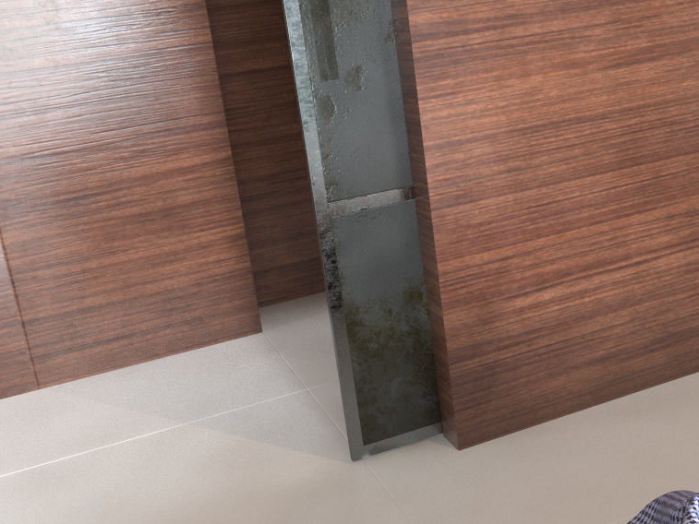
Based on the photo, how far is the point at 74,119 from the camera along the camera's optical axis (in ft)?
9.30

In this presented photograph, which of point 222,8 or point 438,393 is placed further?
point 222,8

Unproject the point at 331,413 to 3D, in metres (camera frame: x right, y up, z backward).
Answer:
(-0.05, -0.46, -2.51)

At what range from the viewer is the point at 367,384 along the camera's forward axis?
7.13 ft

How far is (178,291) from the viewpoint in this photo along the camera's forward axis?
3.10m

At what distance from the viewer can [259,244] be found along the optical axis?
3.48m

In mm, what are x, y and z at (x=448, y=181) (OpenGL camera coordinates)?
(245, 201, -2012)

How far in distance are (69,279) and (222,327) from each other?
600 millimetres

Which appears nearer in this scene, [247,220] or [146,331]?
[146,331]

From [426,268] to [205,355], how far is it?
4.17 ft

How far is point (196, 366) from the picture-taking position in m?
3.01

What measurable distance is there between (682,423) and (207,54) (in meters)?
1.98

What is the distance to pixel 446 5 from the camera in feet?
6.25

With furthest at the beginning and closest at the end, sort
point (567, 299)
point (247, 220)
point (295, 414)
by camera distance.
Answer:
point (247, 220), point (295, 414), point (567, 299)

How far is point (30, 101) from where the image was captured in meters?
2.77

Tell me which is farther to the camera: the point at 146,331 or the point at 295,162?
the point at 295,162

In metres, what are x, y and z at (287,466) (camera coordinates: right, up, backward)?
(-0.17, -0.55, -2.25)

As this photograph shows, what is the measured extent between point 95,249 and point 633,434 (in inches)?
75.5

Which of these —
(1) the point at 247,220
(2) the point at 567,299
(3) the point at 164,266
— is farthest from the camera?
(1) the point at 247,220

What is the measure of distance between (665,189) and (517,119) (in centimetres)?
52

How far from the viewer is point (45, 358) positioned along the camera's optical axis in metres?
2.99

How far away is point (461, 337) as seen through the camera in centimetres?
213

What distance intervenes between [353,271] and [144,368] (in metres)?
1.30
